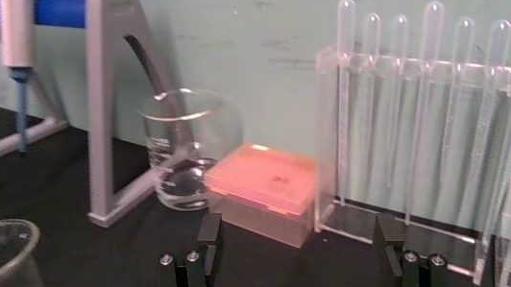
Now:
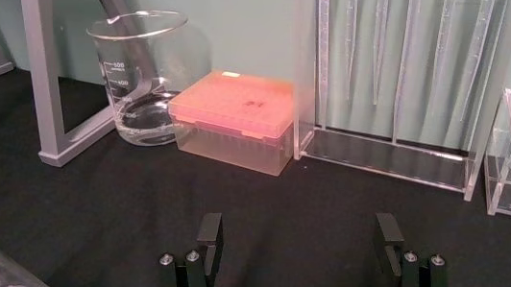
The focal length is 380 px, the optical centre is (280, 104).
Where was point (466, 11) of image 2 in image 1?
[471, 107]
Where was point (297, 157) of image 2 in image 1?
[317, 230]
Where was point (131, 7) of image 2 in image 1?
[175, 83]
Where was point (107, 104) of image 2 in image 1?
[148, 167]
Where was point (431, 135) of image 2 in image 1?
[445, 214]
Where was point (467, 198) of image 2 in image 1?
[476, 282]
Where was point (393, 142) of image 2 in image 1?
[407, 220]
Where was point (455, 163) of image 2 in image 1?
[467, 244]
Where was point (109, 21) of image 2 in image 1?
[157, 97]
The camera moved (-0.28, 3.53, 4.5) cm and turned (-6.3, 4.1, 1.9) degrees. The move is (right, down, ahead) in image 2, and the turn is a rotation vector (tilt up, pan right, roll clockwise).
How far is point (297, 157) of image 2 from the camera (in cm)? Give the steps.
Same point in image 1: (317, 230)
Lens distortion: small
Corrected for the turn = (317, 230) rotated by (6.3, -4.1, -1.9) degrees = (292, 184)
Shift in y = 184 - 157 = 27 px
Pixels from centre = 184 - 104 = 80 px
Depth = (focal length * move down - pixels from centre * move ahead) / shift = (380 * 3.53 - 80 * 4.5) / 27 = (1341.4 - 360) / 27 = 981.4 / 27 = 36.3 cm
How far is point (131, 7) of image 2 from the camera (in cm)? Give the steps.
Same point in image 1: (175, 83)
Lens distortion: small
Corrected for the turn = (175, 83) rotated by (6.3, -4.1, -1.9) degrees = (142, 44)
Shift in y = 44 - 7 = 37 px
Pixels from centre = 44 - 104 = -60 px
Depth = (focal length * move down - pixels from centre * move ahead) / shift = (380 * 3.53 - (-60) * 4.5) / 37 = (1341.4 - (-270)) / 37 = 1611.4 / 37 = 43.6 cm
